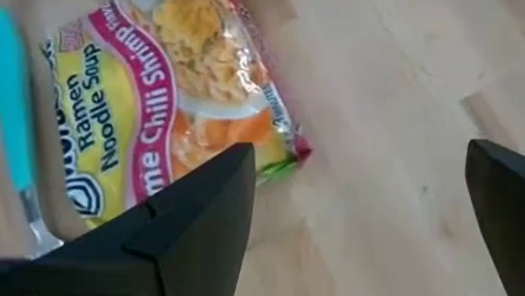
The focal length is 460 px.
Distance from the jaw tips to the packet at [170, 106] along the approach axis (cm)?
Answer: about 7.7 cm
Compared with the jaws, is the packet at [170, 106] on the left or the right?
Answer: left
